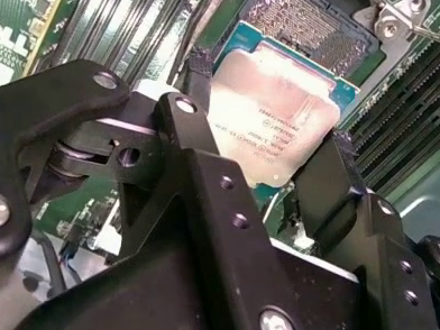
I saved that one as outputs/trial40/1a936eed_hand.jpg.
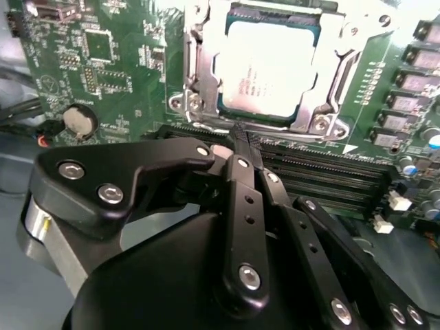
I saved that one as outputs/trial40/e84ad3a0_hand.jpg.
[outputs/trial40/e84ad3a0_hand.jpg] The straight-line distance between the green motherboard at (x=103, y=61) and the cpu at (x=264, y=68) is 92 mm.
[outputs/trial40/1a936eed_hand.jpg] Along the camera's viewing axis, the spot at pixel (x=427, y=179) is 205 mm out.
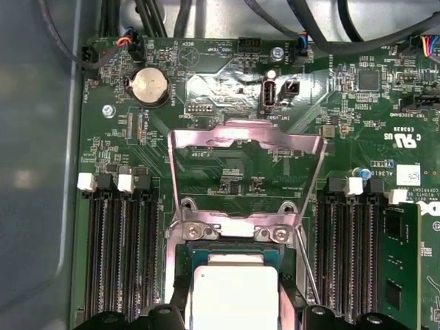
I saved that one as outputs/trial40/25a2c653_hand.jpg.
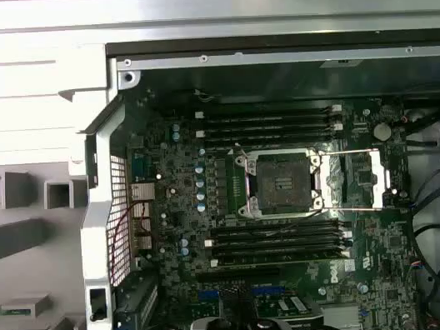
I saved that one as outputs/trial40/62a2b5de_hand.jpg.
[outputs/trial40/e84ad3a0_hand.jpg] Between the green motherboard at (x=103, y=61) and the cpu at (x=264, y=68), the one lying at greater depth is the green motherboard.
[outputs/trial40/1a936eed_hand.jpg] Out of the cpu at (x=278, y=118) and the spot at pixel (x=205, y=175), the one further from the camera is the cpu at (x=278, y=118).
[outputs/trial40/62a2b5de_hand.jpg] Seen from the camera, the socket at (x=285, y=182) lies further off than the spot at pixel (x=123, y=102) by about 135 mm.
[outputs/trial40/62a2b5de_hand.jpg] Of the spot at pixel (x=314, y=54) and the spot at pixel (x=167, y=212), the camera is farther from the spot at pixel (x=167, y=212).
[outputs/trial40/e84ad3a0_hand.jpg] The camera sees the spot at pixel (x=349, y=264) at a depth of 94 mm.
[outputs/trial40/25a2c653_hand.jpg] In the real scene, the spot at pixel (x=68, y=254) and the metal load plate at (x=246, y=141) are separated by 115 mm, point to point.
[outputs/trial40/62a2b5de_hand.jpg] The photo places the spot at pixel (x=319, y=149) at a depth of 367 mm.
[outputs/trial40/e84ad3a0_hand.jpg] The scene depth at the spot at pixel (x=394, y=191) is 154 mm.
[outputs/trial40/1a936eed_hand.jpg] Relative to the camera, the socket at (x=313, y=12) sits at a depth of 160 mm.
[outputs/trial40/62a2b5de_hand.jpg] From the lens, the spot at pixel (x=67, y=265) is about 367 mm away.
